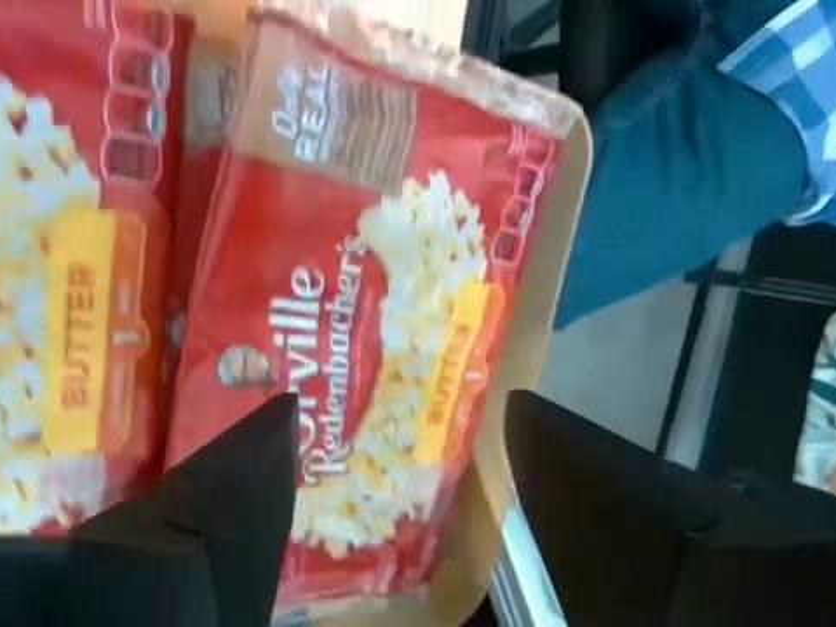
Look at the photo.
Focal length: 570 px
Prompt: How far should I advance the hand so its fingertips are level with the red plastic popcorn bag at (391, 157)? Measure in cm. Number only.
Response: 6.5

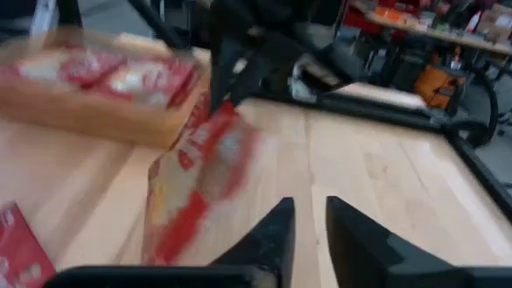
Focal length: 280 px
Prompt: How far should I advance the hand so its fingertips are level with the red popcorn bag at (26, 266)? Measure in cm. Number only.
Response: 7.9

